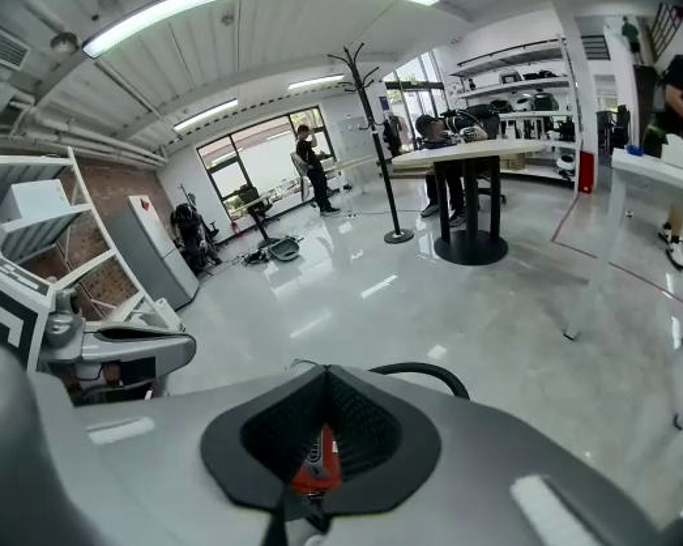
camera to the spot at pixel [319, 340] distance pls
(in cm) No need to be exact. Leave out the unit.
106
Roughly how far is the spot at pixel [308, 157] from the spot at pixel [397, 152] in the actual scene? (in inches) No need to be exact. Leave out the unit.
126
